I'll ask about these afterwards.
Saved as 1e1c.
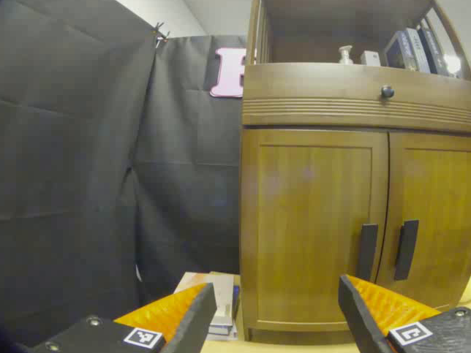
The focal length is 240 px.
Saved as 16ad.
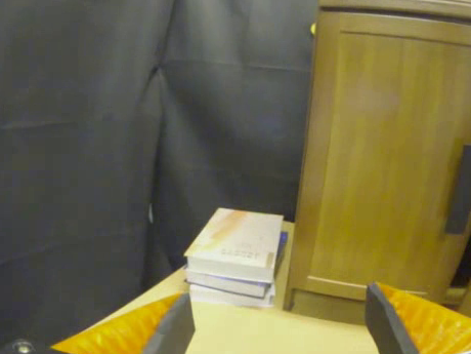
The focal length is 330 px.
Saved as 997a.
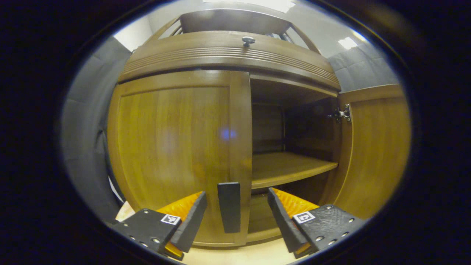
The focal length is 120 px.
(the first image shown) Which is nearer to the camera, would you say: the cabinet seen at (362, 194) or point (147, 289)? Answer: the cabinet seen at (362, 194)
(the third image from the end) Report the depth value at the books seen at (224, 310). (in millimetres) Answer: 531 millimetres
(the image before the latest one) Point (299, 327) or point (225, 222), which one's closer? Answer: point (299, 327)
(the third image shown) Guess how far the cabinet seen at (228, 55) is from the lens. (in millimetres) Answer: 180 millimetres
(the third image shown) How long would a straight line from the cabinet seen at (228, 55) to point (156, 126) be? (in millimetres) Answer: 196 millimetres
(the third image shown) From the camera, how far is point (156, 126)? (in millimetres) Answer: 158 millimetres
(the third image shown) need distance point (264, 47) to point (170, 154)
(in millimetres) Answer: 315 millimetres
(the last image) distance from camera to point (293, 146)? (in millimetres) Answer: 519 millimetres
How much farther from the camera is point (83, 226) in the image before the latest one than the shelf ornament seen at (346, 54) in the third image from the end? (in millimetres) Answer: 294 millimetres
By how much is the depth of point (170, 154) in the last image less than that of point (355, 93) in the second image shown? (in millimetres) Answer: 283 millimetres
